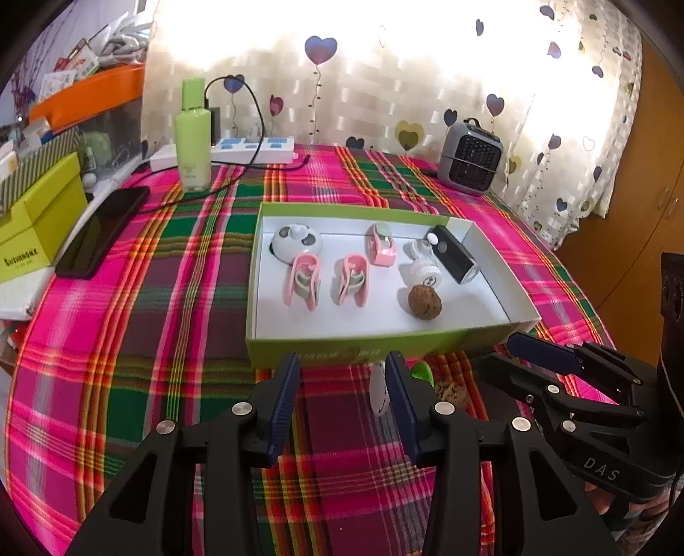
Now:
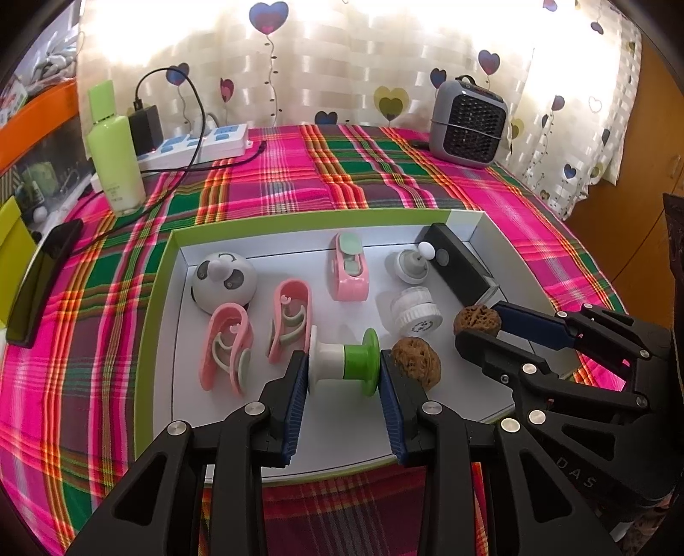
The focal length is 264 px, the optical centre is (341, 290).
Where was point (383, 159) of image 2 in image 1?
[401, 181]
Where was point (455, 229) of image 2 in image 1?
[452, 231]
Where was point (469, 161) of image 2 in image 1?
[468, 189]
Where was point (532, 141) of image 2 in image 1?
[527, 176]
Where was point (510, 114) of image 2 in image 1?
[509, 152]
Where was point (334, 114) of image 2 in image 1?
[361, 140]
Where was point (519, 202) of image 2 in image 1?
[506, 224]
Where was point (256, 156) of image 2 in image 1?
[302, 166]
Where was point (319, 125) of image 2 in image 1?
[349, 148]
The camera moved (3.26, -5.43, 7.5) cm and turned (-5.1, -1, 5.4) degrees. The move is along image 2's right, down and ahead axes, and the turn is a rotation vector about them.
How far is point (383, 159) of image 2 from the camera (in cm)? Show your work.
Same point in image 1: (401, 181)
Lens distortion: too large to triangulate
Depth ≈ 31.2 cm
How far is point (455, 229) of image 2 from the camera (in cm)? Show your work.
Same point in image 1: (452, 231)
Lens distortion: too large to triangulate
Depth ≈ 20.0 cm
